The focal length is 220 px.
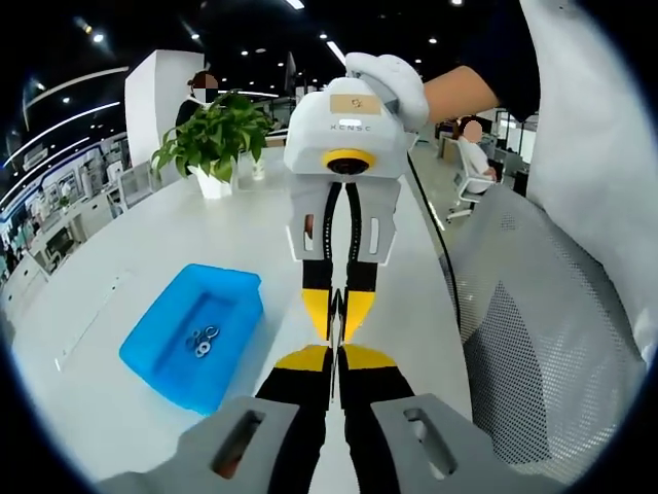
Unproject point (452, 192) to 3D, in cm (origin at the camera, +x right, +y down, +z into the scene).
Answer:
(187.0, -85.7, 294.1)

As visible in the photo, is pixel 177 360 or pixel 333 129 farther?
pixel 177 360

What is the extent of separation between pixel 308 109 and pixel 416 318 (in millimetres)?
245

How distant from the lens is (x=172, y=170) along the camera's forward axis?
7.294 feet

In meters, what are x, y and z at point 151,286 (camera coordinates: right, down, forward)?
(-0.320, 0.068, 0.280)

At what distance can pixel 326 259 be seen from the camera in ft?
0.52

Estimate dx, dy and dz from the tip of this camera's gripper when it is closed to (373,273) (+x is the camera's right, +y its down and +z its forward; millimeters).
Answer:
(27, -40, 42)

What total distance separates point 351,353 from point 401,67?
0.504 feet

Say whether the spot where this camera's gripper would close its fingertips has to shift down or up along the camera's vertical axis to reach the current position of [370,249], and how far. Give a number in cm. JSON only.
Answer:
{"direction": "up", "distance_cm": 5.7}

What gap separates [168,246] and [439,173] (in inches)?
179.75

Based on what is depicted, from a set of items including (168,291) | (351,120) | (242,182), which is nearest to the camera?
(351,120)

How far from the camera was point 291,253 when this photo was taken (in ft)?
1.19

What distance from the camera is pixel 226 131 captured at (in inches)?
19.03

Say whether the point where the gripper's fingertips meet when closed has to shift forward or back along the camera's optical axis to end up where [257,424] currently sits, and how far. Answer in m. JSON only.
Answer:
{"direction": "back", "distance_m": 0.067}

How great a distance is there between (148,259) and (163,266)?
2.89 inches

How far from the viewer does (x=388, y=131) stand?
0.297ft

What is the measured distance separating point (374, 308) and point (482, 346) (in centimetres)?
15.0

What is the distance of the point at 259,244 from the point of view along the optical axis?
390mm

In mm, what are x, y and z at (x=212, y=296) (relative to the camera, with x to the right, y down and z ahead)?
(-172, 70, 270)

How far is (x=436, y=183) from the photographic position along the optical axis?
3.31 meters

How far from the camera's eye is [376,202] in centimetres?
15.5

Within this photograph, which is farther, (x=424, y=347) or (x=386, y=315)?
(x=386, y=315)

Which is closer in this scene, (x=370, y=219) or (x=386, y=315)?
(x=370, y=219)

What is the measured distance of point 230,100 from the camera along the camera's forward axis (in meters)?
0.49

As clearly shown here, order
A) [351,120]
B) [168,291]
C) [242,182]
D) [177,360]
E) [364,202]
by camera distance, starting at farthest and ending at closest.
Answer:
[242,182] > [168,291] > [177,360] > [364,202] > [351,120]

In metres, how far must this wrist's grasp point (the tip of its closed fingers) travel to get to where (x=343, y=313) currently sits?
0.05

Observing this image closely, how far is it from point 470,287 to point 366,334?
165 mm
